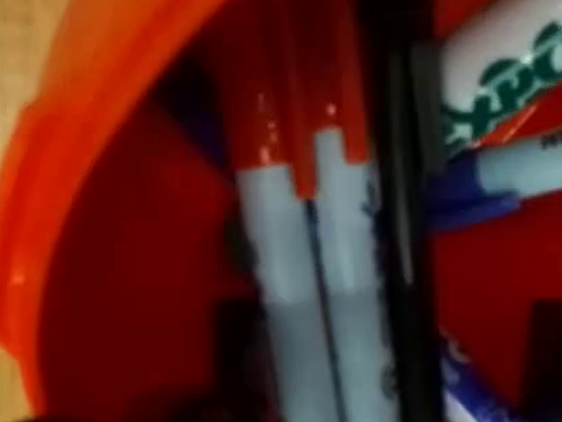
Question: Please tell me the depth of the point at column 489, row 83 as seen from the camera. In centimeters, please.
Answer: 13.7

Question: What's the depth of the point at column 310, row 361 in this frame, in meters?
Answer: 0.144

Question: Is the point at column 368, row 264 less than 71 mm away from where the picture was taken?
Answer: No

